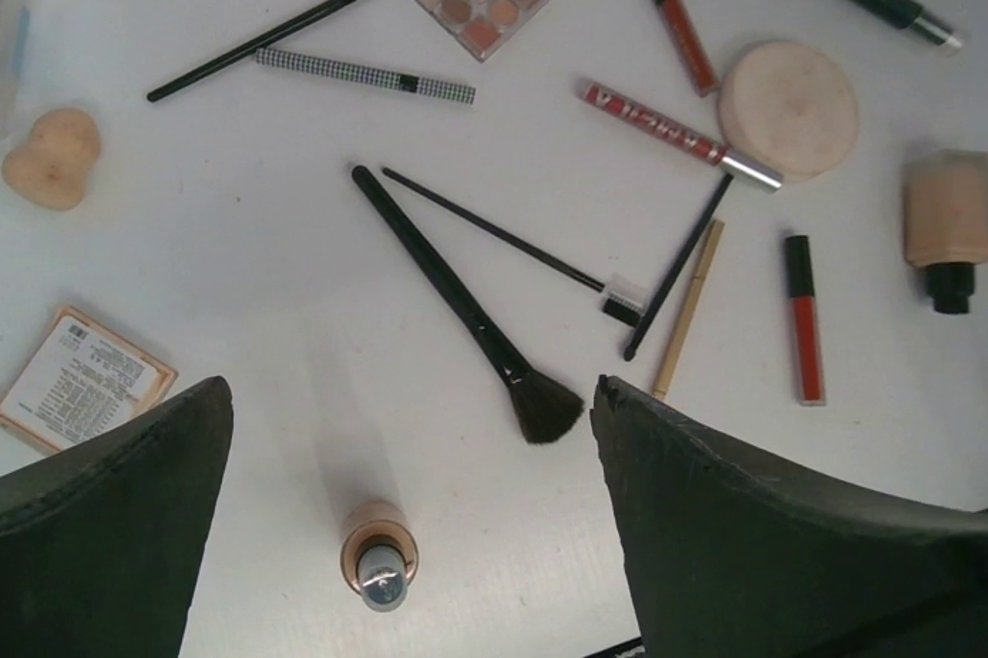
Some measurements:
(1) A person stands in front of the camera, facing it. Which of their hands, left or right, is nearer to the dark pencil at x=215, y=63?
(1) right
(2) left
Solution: 1
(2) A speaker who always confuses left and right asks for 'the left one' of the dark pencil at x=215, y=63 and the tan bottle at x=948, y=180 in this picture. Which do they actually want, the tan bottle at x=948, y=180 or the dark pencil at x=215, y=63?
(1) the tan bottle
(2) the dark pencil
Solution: 1
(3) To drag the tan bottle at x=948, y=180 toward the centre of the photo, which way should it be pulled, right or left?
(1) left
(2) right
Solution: 1
